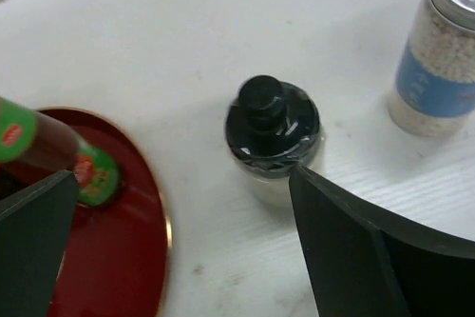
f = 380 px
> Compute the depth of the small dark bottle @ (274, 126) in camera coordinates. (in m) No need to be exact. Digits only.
0.21
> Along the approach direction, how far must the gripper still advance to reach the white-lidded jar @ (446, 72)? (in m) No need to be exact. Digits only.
0.08
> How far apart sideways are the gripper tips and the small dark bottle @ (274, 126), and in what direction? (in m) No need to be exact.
0.05 right
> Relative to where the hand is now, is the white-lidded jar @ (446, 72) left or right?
right
